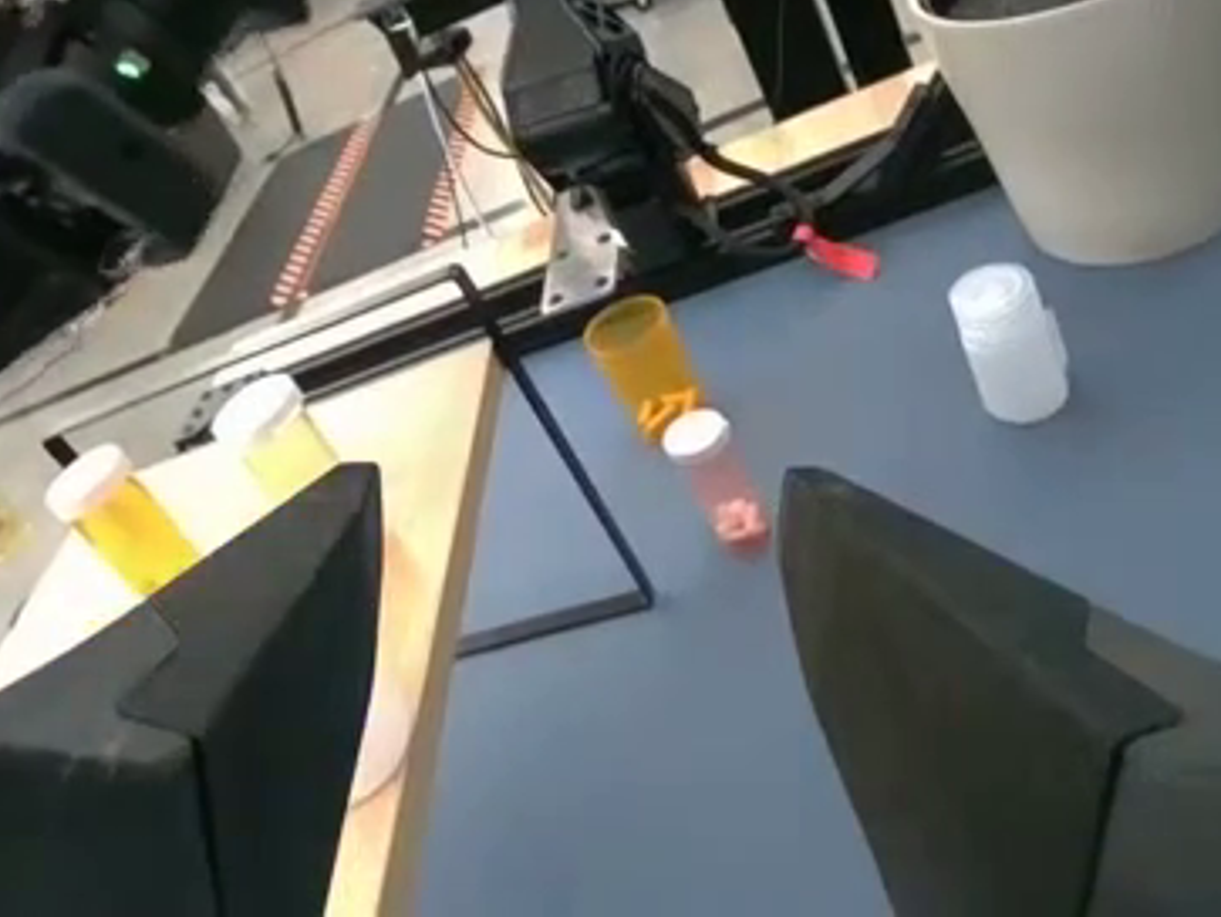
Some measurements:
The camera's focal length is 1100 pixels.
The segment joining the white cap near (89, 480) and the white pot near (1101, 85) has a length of 40.3 centimetres.
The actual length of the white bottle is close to 6.6 centimetres.
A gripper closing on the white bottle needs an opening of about 3.4 centimetres.
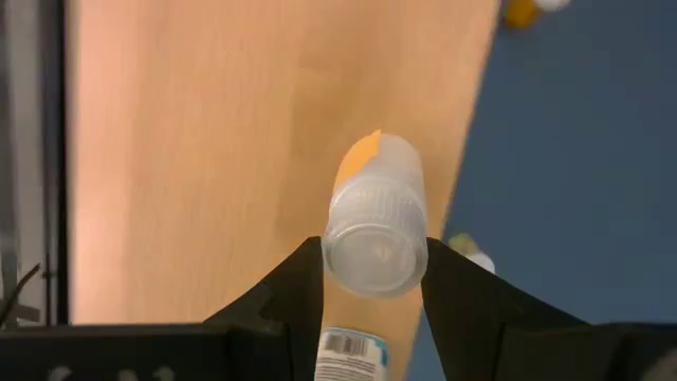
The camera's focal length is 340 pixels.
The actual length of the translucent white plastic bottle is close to 4.9 centimetres.
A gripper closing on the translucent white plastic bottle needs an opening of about 3.1 centimetres.
